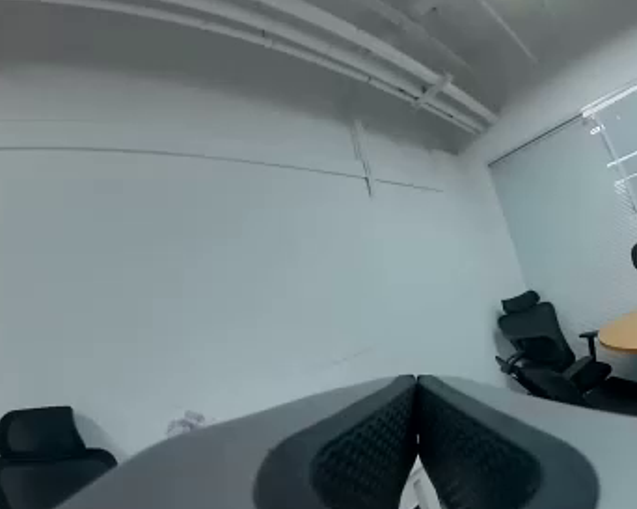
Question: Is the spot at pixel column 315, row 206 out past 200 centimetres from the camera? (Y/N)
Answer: N.

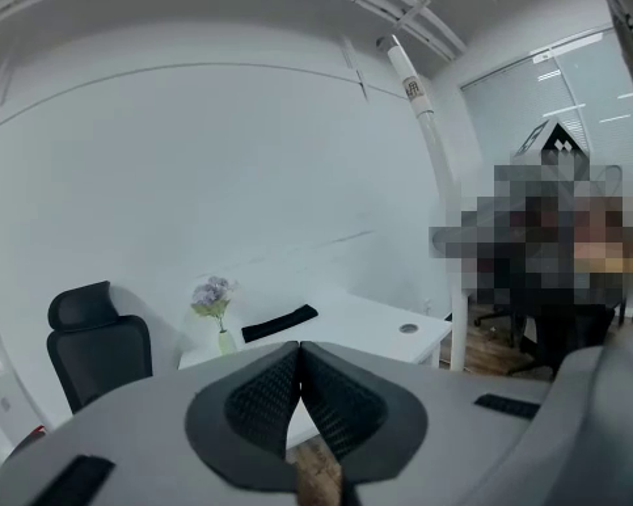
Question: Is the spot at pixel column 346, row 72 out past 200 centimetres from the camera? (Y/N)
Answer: N.

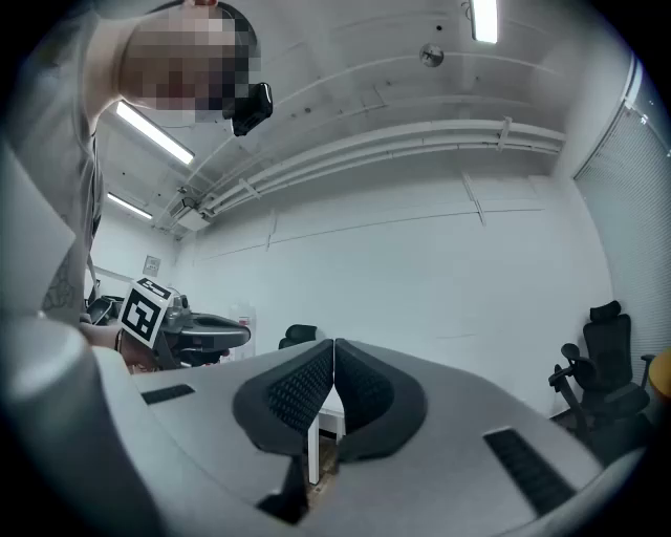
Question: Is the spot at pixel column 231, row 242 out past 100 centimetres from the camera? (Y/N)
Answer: Y.

